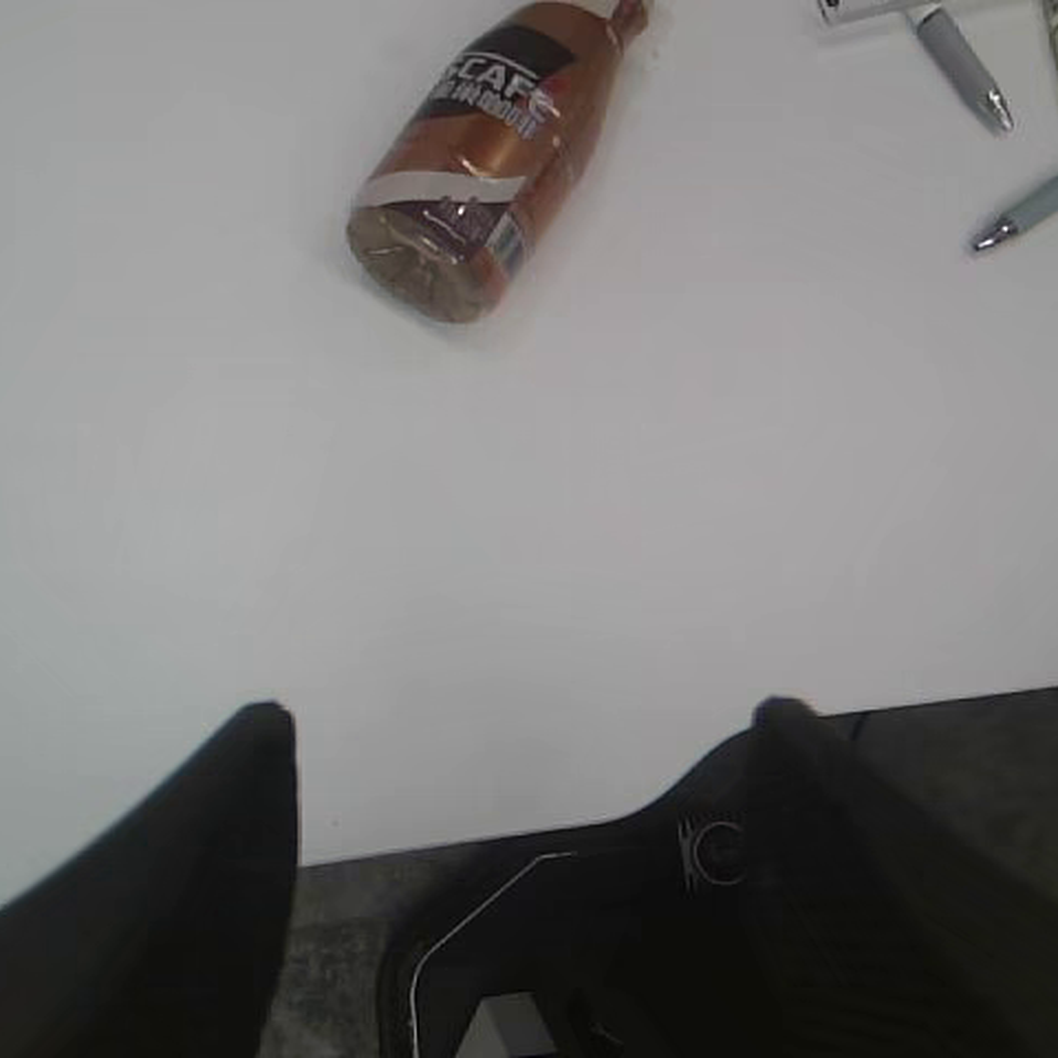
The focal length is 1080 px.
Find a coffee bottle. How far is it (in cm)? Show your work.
Location: (490, 137)
Opposite edges: (432, 88), (574, 185)
Size in the image = √((574 − 432)² + (185 − 88)²) = 172 px
Actual size ≈ 5.7 cm
Distance = focal length × actual size / size in the image = 1080 × 5.7 / 172 = 35.8 cm
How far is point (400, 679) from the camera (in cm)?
36.1
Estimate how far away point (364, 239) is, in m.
0.354
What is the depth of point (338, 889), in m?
1.035
